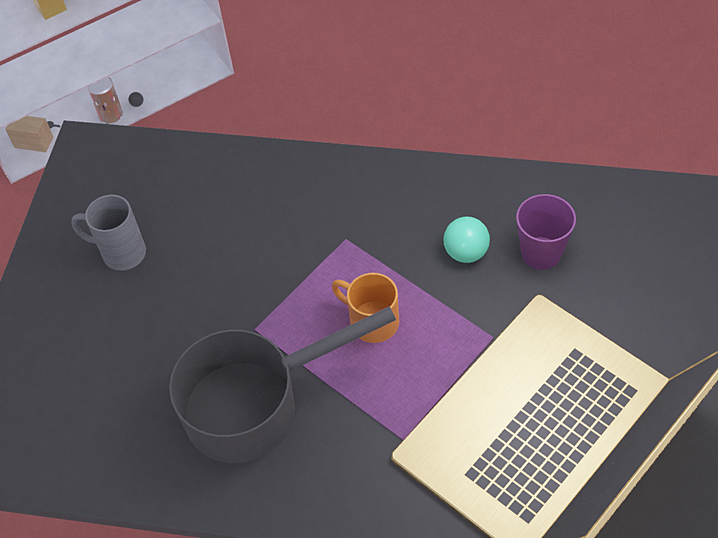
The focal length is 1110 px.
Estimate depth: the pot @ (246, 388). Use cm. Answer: 166 cm
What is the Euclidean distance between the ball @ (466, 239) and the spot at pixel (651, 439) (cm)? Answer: 45 cm
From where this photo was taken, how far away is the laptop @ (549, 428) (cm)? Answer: 159 cm
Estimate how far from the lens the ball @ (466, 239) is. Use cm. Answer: 171 cm
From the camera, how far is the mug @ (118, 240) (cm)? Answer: 173 cm
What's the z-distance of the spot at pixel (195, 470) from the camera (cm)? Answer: 160 cm
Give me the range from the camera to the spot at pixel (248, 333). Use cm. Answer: 161 cm
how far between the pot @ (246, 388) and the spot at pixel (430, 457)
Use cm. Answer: 30 cm
